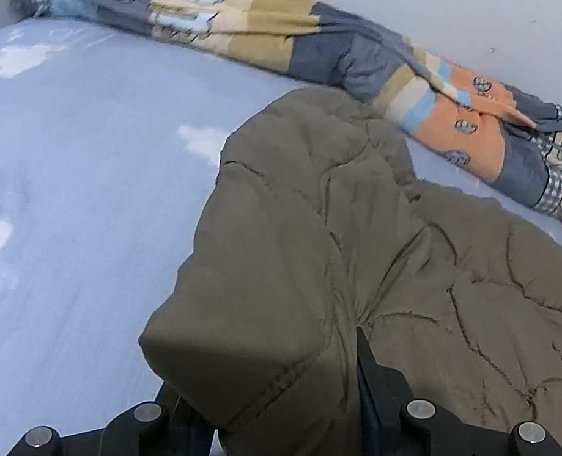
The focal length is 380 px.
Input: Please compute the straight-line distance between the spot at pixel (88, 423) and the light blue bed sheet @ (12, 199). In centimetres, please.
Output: 21.7 cm
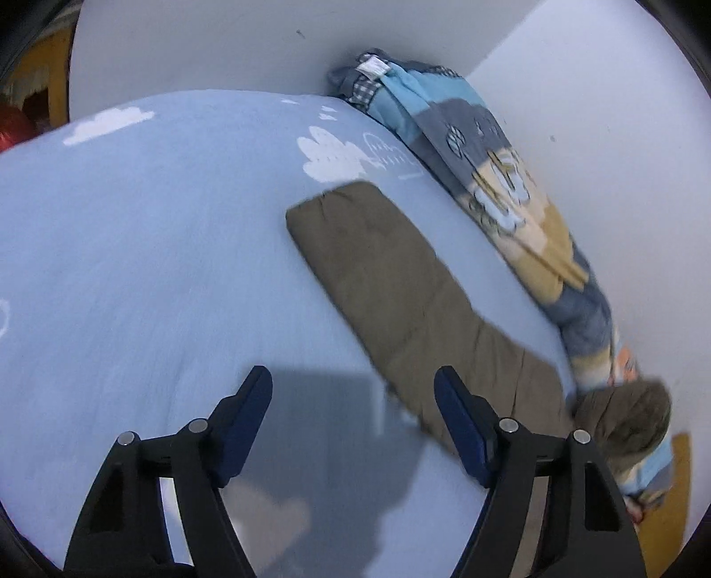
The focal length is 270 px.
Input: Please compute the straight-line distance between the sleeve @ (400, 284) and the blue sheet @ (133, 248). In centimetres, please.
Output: 22.0 cm
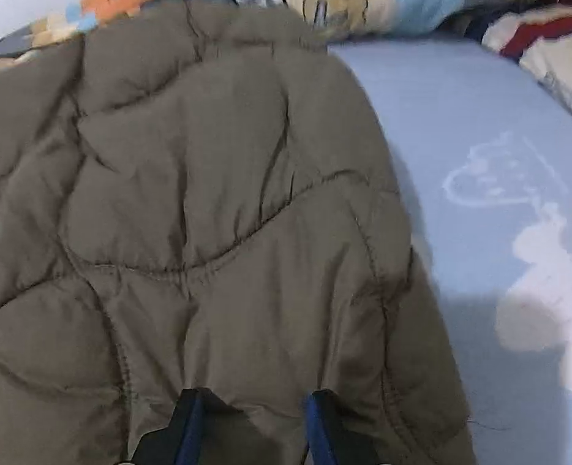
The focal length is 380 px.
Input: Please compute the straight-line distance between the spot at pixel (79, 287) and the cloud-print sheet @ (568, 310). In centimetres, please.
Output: 24.4 cm
